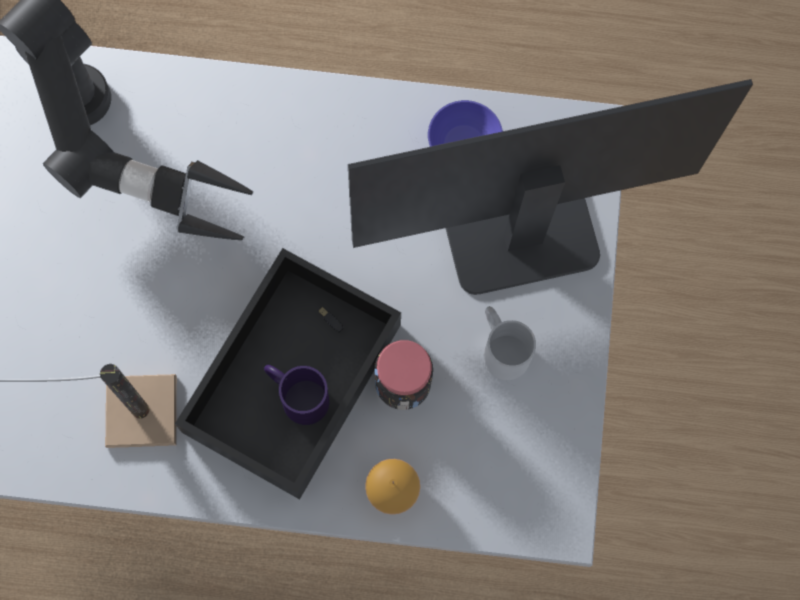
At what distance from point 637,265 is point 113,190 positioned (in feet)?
4.59

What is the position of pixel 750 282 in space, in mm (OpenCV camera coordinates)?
(760, -38, 3092)

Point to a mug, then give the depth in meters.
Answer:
(301, 393), 2.100 meters

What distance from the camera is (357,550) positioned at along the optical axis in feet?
9.60

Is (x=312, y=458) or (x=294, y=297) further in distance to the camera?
(x=294, y=297)

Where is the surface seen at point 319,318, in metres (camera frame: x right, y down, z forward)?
(-0.121, 0.028, 2.135)

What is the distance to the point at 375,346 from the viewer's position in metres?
2.05

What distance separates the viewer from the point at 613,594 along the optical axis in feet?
9.55

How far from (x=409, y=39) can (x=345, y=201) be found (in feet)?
3.73

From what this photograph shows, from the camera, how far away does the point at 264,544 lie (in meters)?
2.93

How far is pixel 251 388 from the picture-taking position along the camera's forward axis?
82.88 inches

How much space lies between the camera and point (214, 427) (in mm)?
2089

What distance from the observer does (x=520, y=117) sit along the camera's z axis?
222.9 cm

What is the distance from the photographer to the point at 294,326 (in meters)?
2.13

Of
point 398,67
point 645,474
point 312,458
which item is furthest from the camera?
point 398,67

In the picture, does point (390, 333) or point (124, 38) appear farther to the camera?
point (124, 38)

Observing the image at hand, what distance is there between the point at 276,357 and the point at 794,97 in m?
1.62

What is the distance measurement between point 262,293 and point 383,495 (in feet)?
1.12
